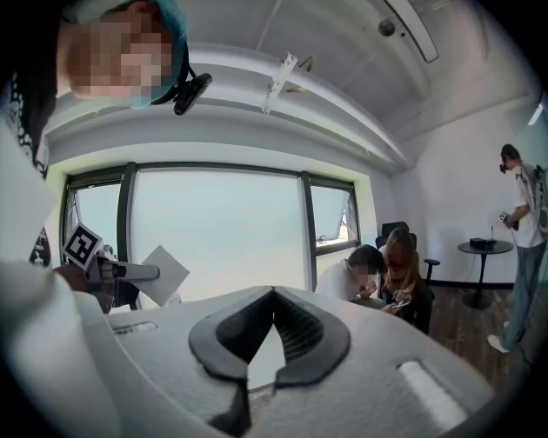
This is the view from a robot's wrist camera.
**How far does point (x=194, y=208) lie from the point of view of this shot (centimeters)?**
About 100.2 centimeters.

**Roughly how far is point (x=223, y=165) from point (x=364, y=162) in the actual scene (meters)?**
About 1.751 meters.

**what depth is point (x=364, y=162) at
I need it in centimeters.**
About 150.0 centimeters.

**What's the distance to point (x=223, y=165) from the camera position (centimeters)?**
About 106.4 centimeters.

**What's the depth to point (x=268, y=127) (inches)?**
About 37.9 inches.

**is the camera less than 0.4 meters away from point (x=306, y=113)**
No.

